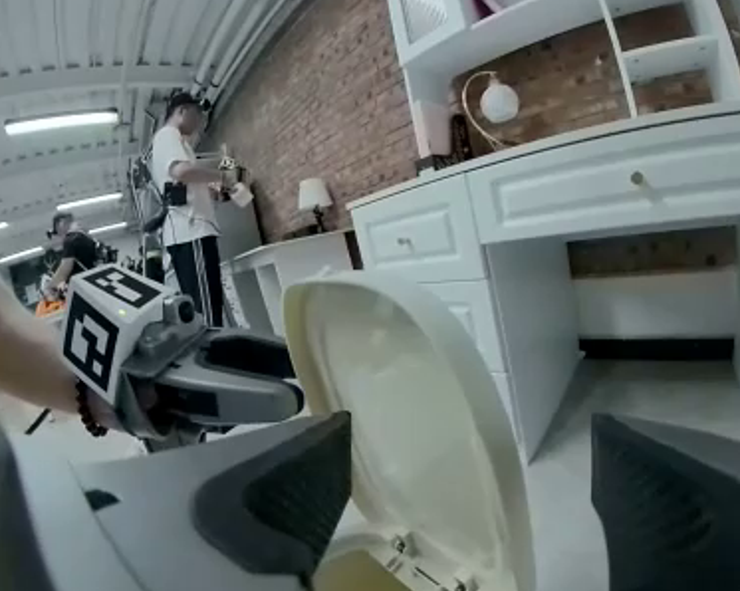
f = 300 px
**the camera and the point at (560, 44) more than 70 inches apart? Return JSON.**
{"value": false}

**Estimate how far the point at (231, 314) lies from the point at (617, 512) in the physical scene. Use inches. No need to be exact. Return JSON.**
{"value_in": 99}

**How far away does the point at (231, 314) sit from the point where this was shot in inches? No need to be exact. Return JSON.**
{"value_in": 91}

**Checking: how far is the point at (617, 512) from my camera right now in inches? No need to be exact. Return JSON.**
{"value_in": 2}

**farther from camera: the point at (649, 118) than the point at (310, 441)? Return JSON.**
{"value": true}

